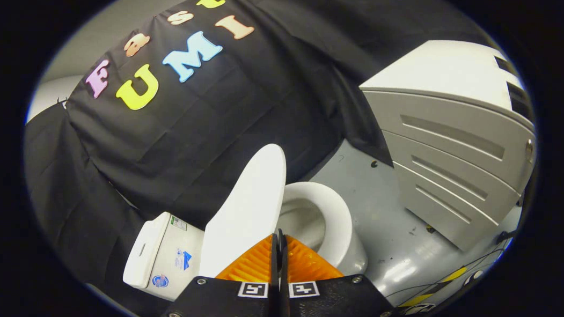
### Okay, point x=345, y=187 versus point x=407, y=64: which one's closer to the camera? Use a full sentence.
When point x=345, y=187 and point x=407, y=64 are compared by distance to the camera, the closer is point x=407, y=64.

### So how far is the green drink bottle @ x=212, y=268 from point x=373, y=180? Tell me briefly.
There isn't a green drink bottle in this view.

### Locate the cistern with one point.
x=165, y=255

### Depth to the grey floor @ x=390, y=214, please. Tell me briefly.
The scene depth at the grey floor @ x=390, y=214 is 597mm.

